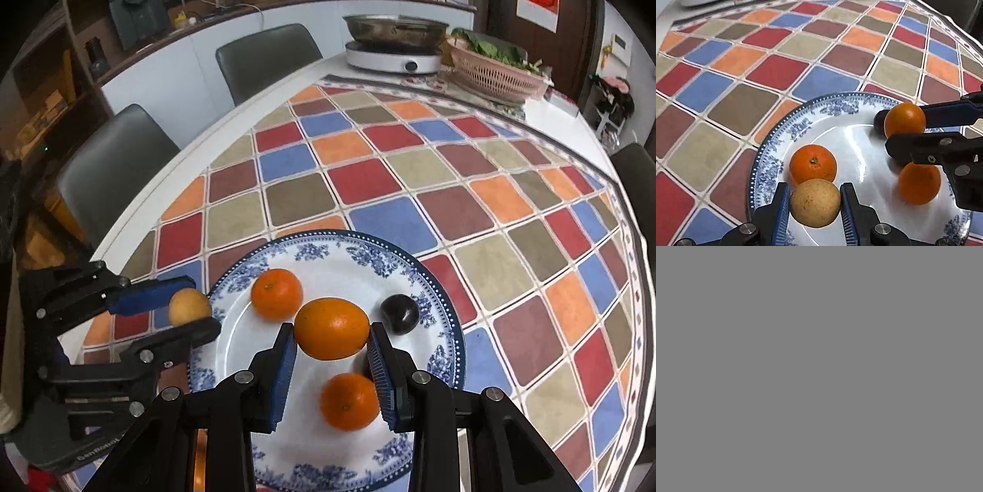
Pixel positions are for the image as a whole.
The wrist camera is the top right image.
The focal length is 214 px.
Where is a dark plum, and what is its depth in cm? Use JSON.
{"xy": [878, 121], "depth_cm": 21.3}
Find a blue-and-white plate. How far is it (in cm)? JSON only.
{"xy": [768, 172], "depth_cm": 18.7}
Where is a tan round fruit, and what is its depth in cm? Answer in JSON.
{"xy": [815, 202], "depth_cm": 9.9}
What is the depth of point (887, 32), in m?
0.37
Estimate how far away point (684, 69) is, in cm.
29.5
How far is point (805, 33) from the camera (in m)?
0.35
